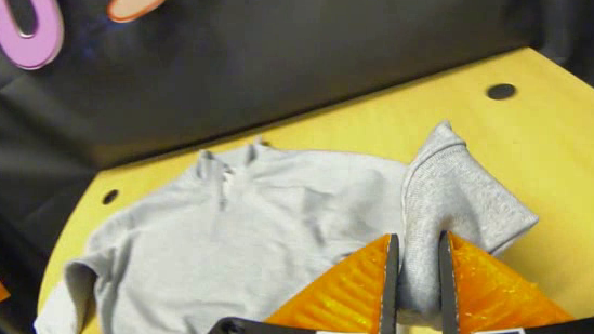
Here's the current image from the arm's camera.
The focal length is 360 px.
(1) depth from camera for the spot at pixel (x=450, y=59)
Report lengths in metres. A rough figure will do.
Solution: 0.58 m.
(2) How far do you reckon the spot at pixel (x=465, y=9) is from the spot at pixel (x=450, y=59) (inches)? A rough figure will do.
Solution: 5 in.
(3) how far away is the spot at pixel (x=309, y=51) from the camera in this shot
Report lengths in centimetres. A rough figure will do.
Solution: 59 cm.
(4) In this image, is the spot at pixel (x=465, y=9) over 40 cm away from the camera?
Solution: Yes.
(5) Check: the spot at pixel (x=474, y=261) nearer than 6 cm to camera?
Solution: No.
